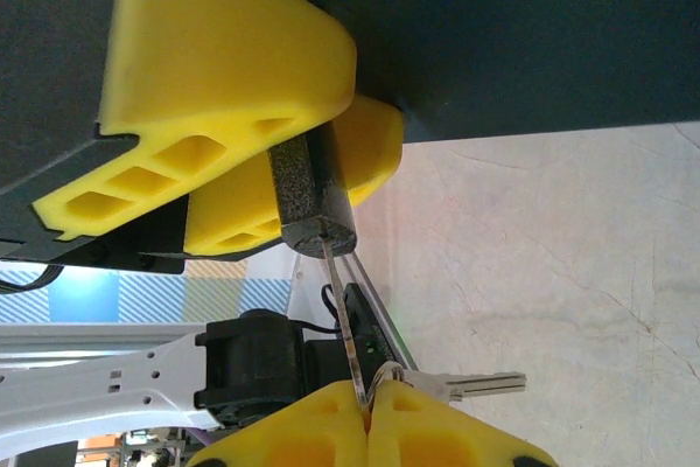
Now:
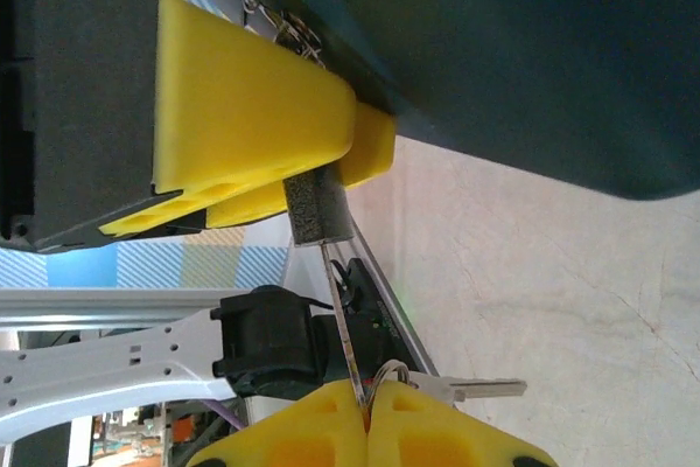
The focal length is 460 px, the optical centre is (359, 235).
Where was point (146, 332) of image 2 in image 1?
[128, 356]
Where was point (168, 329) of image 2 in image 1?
[151, 355]
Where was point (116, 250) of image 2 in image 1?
[118, 284]
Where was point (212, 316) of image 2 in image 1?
[197, 342]
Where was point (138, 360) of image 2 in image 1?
[117, 387]
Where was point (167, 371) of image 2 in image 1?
[147, 400]
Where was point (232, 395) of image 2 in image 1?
[215, 424]
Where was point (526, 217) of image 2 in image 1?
[513, 222]
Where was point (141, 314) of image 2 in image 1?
[142, 349]
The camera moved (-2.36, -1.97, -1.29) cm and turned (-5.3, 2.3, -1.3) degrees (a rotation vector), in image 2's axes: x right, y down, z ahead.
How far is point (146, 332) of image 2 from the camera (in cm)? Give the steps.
Same point in image 1: (128, 356)
Lens distortion: small
Corrected for the turn = (128, 356) rotated by (5.3, -2.3, 1.3) degrees = (107, 308)
Parallax in x = 107 - 146 = -39 px
Pixels from centre = 107 - 359 = -252 px
Depth = (focal length · move right - pixels from centre · move ahead) / parallax = (460 · (-2.36) - (-252) · (-1.29)) / (-39) = (-1085.6 - 325.08) / (-39) = -1410.68 / (-39) = 36.2 cm
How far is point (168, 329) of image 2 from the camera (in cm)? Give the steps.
Same point in image 1: (151, 355)
Lens distortion: small
Corrected for the turn = (151, 355) rotated by (5.3, -2.3, 1.3) degrees = (130, 307)
Parallax in x = 130 - 168 = -38 px
Pixels from centre = 130 - 359 = -229 px
Depth = (focal length · move right - pixels from centre · move ahead) / parallax = (460 · (-2.36) - (-229) · (-1.29)) / (-38) = (-1085.6 - 295.41) / (-38) = -1381.01 / (-38) = 36.3 cm
